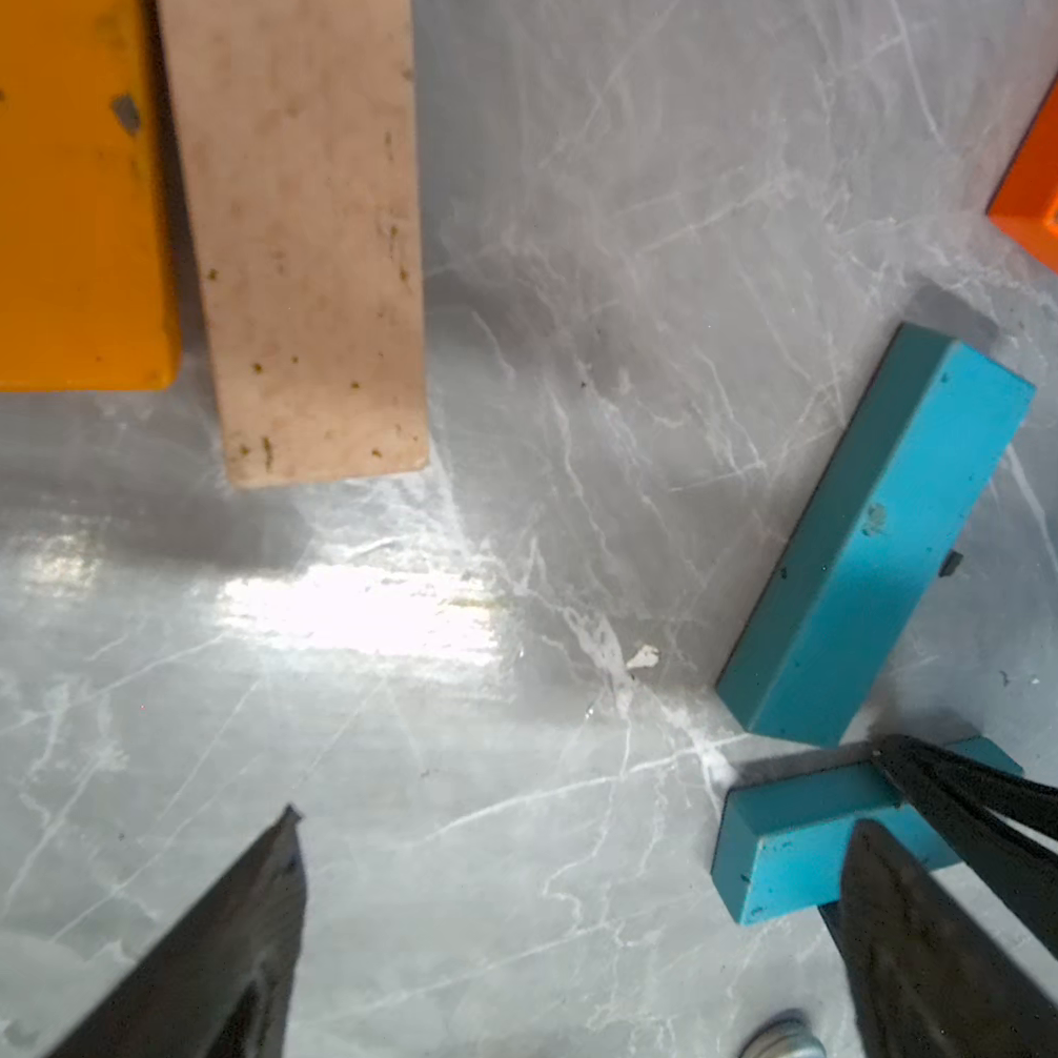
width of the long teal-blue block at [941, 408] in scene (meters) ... 0.033
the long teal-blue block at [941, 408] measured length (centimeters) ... 8.8
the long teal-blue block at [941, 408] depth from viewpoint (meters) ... 0.143
